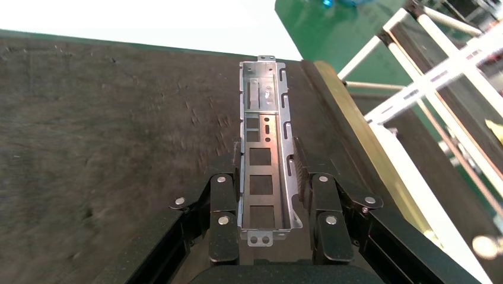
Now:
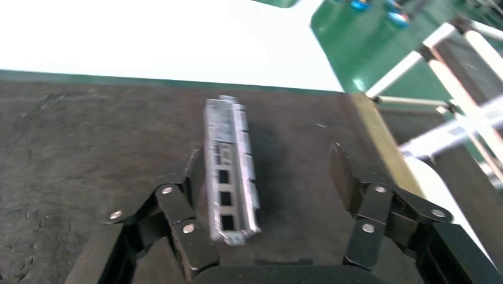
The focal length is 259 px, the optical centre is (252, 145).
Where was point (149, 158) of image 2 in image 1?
[121, 109]
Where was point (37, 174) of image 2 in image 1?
[2, 118]
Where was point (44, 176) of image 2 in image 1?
[10, 121]
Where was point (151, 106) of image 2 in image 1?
[120, 64]
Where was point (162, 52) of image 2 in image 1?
[128, 22]
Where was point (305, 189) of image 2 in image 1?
hidden
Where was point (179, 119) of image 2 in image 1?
[149, 77]
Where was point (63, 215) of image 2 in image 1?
[33, 155]
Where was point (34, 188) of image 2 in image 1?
out of view
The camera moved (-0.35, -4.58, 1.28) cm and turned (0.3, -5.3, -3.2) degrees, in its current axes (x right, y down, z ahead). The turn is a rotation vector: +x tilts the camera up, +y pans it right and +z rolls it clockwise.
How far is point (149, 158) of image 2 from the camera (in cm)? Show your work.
Match in image 1: (121, 109)
Lens distortion: small
Corrected for the turn = (121, 109) rotated by (-0.3, 5.3, 3.2) degrees = (152, 106)
Parallax in y = 106 - 158 = -52 px
Pixels from centre = 106 - 145 = -39 px
Depth = (focal length * move down - pixels from centre * move ahead) / parallax = (259 * (-4.58) - (-39) * 1.28) / (-52) = (-1186.22 - (-49.92)) / (-52) = -1136.3 / (-52) = 21.9 cm
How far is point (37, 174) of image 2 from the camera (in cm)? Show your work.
Match in image 1: (2, 118)
Lens distortion: small
Corrected for the turn = (2, 118) rotated by (-0.3, 5.3, 3.2) degrees = (46, 109)
Parallax in y = 109 - 174 = -65 px
Pixels from centre = 109 - 145 = -36 px
Depth = (focal length * move down - pixels from centre * move ahead) / parallax = (259 * (-4.58) - (-36) * 1.28) / (-65) = (-1186.22 - (-46.08)) / (-65) = -1140.14 / (-65) = 17.5 cm
